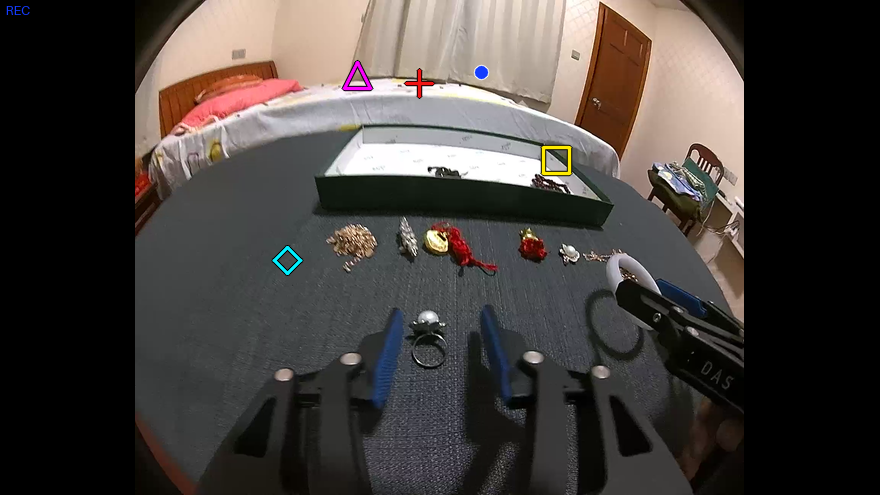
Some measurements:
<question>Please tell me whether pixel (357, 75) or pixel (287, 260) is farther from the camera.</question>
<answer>pixel (357, 75)</answer>
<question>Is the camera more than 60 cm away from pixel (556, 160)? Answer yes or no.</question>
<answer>No.</answer>
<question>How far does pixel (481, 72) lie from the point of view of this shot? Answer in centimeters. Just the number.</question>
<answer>137.9</answer>
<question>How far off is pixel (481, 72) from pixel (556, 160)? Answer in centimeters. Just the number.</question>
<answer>164.2</answer>
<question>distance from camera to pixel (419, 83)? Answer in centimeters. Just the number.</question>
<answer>121.1</answer>
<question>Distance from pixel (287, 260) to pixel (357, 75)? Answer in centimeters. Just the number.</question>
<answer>197.7</answer>
